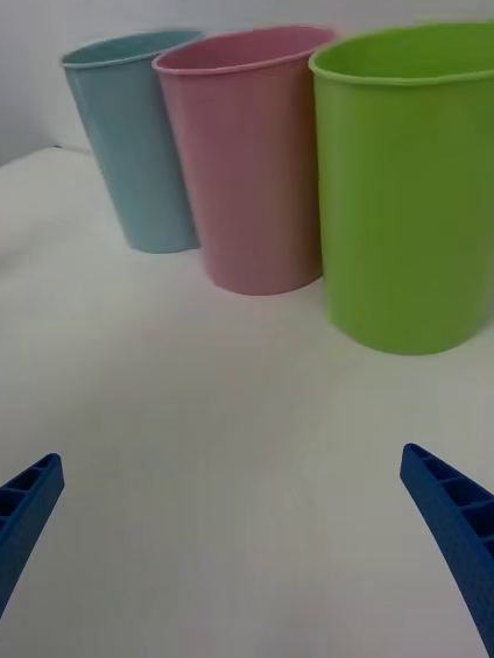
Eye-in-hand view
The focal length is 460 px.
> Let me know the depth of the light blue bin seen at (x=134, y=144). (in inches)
That's 18.8 inches.
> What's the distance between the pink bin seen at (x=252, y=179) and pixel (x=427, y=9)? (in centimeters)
Roughly 25.0 centimeters in a straight line.
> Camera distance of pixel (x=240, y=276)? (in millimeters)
I'd say 472 millimeters.
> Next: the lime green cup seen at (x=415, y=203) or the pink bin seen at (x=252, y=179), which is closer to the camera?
It looks like the lime green cup is nearer.
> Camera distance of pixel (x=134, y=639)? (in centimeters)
Somewhere near 25.7 centimeters.
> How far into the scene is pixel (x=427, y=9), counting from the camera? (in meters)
It's roughly 0.445 meters from the lens.
